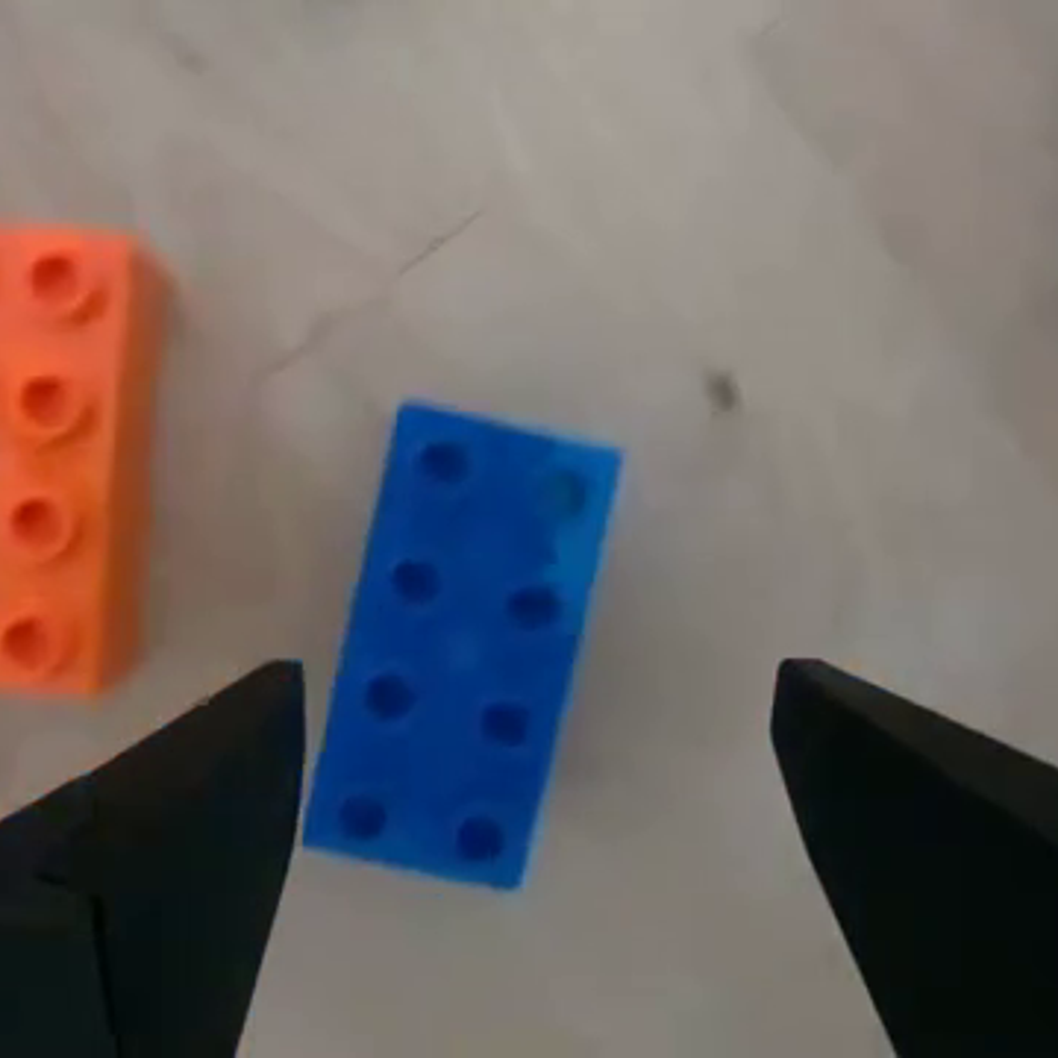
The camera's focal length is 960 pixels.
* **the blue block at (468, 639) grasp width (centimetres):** 3.0
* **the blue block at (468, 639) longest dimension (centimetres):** 5.8
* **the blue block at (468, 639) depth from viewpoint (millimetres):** 122
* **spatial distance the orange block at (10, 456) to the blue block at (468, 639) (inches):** 2.5
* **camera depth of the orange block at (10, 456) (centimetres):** 12.2
